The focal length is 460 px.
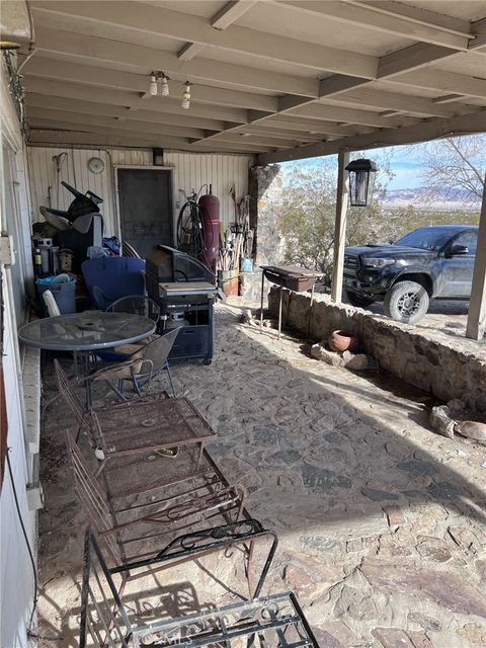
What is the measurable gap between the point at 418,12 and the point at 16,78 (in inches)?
96.1

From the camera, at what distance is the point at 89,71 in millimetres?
3465

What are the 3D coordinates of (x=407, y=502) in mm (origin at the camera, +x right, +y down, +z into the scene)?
(967, 1051, 2691)

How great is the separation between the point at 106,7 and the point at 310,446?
9.72 feet

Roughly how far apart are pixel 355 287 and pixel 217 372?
319cm

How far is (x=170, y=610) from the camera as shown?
1951 mm

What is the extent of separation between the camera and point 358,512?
259 cm

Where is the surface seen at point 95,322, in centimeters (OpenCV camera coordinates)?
(-119, -1, 370)

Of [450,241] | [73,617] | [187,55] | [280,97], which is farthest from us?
[450,241]

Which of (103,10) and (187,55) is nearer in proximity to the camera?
(103,10)

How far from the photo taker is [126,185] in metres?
7.65

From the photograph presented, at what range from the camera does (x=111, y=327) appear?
11.7ft

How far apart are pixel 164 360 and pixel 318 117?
3000 millimetres

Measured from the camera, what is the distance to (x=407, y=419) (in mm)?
3760

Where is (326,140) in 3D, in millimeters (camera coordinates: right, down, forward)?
(1207, -2655, 6613)

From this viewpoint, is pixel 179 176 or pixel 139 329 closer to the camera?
pixel 139 329

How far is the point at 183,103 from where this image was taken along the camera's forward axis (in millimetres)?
3715

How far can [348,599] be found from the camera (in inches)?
79.3

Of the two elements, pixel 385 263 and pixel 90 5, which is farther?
pixel 385 263

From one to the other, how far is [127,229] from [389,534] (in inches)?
263

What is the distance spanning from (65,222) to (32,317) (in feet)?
7.82

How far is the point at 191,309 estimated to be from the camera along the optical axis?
461 cm

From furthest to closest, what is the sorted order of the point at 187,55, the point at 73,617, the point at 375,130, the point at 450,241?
the point at 450,241
the point at 375,130
the point at 187,55
the point at 73,617
